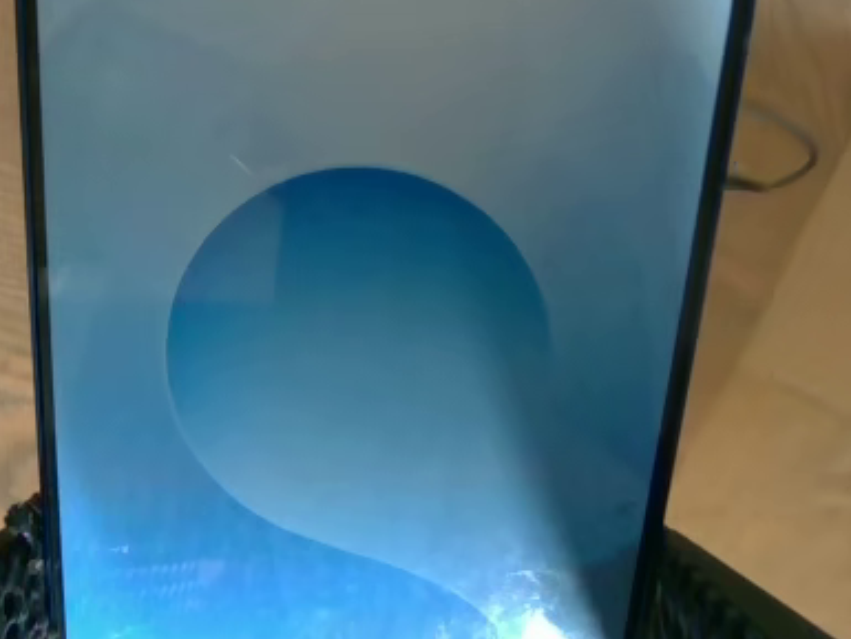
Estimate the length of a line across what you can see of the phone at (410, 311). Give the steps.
Physical size ~ 7.4 cm
Endpoints: (34, 311), (697, 311)
Apparent size = 697 - 34 = 663 px
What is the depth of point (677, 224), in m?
0.076
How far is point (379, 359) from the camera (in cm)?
7.8
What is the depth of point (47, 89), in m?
0.073
